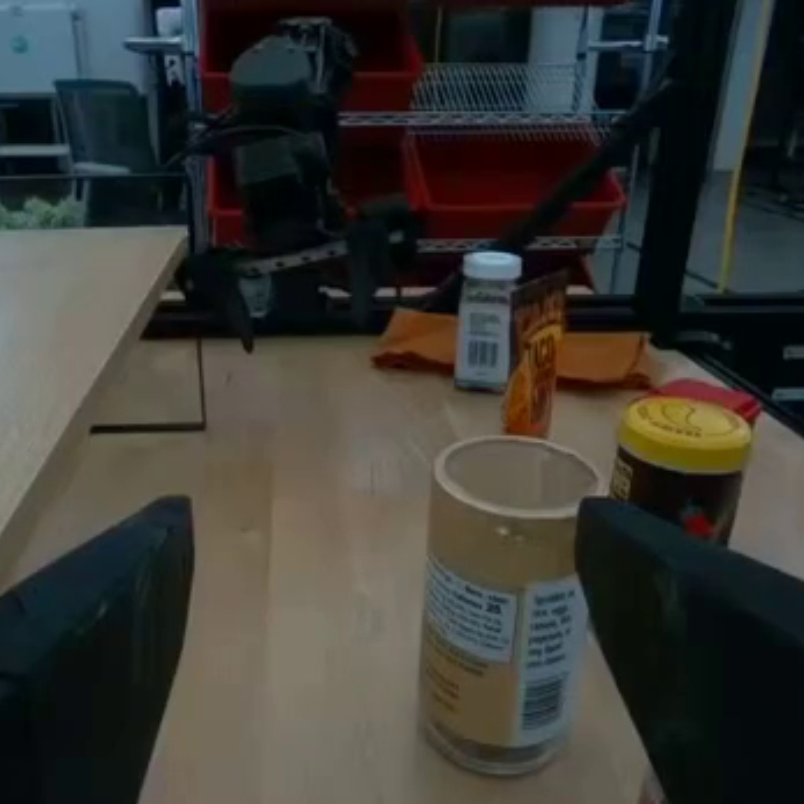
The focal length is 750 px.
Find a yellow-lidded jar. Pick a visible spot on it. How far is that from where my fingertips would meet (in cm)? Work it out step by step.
Where the fingertips would meet: pixel (389, 534), depth: about 11.0 cm
Yellow-lidded jar: pixel (682, 439), depth: about 29.0 cm
Ahead = object depth - fingertip depth = 29.0 - 11.0 = 18.0 cm
Right of the fingertips: about 13.0 cm
Down from the fingertips: about -0.5 cm
Distance = sqrt(ahead^2 + right^2 + down^2) = sqrt(18.0^2 + 13.0^2 + (-0.5)^2) = 22.2 cm
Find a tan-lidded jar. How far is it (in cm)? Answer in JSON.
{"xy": [513, 485], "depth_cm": 27.5}
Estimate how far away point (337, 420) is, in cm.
56.3
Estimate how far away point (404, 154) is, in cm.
206.3
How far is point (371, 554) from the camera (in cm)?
40.3
